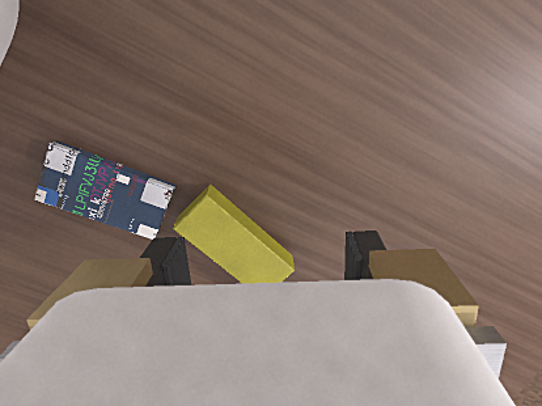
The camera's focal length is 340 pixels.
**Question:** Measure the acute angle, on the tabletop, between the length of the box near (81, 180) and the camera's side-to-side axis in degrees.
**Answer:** 24

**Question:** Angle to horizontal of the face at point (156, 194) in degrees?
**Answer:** 0

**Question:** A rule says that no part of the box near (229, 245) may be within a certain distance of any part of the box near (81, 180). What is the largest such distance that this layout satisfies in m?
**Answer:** 0.007

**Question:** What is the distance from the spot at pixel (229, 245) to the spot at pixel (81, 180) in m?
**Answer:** 0.081

